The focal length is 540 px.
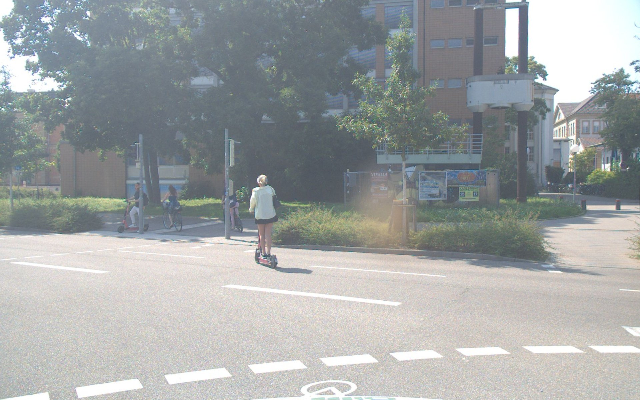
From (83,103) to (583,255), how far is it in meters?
21.1

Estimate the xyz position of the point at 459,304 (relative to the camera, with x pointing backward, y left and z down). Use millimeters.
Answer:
(-7824, -1959, 1491)

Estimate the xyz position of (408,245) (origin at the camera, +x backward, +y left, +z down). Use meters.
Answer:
(-14.62, -2.26, 1.27)

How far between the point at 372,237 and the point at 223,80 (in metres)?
19.3

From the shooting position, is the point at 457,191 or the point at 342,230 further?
the point at 457,191

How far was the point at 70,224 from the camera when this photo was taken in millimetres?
20991

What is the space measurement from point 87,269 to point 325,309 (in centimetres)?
609

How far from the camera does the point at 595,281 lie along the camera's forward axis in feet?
32.7

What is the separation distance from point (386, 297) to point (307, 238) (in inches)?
297

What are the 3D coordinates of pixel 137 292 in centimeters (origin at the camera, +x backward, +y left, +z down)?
(-854, 298, 144)

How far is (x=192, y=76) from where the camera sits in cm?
2747

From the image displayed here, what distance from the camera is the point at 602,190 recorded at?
51.7 m

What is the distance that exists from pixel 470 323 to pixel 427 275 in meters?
3.74

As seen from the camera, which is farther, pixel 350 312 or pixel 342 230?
pixel 342 230

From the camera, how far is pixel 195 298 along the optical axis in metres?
8.03

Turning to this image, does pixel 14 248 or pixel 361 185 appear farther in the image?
pixel 361 185

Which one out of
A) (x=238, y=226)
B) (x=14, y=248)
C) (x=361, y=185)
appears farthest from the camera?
(x=361, y=185)

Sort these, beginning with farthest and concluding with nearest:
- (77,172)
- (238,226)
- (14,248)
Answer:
(77,172) > (238,226) > (14,248)

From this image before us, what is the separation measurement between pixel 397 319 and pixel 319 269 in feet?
15.4

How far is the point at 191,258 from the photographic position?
520 inches

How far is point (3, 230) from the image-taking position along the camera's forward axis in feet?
75.4

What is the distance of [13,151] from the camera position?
2408 centimetres

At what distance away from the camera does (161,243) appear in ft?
56.9
